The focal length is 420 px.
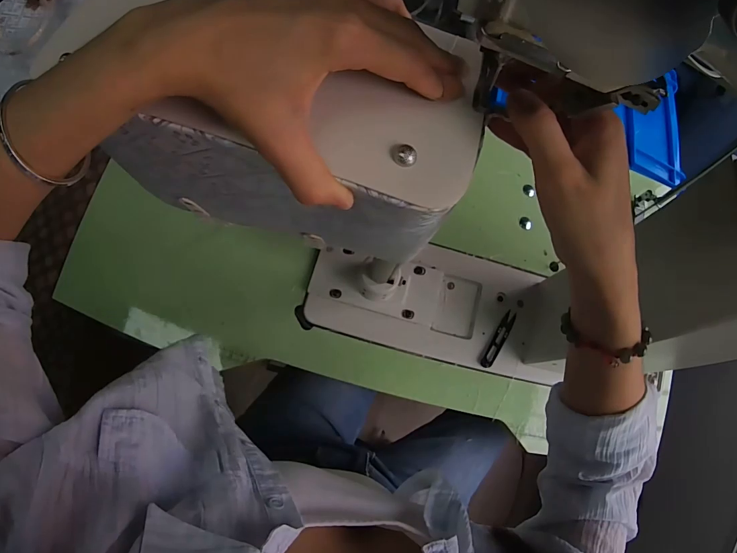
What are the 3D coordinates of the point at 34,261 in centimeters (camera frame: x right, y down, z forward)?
(-62.5, -1.2, 59.3)

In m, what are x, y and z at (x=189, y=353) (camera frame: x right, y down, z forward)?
(-0.208, 0.095, 0.449)

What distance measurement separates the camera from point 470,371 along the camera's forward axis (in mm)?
641

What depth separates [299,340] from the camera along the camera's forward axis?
64.0 cm

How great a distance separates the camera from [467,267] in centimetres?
67.7

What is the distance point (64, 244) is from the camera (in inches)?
24.81

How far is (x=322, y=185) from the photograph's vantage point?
0.19 m

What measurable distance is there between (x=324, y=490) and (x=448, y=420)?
0.48 metres

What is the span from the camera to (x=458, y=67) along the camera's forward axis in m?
0.21

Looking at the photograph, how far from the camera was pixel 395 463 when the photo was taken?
2.105 feet

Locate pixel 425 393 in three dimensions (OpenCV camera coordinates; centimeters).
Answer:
(9.1, 18.5, 63.4)

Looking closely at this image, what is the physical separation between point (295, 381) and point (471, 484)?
0.36 metres

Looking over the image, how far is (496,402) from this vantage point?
63.4 cm

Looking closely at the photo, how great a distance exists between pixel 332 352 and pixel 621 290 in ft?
1.64

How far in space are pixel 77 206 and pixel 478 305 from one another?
0.76 metres

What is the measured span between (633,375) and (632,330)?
4.9 cm

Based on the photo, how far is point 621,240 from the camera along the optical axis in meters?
0.19
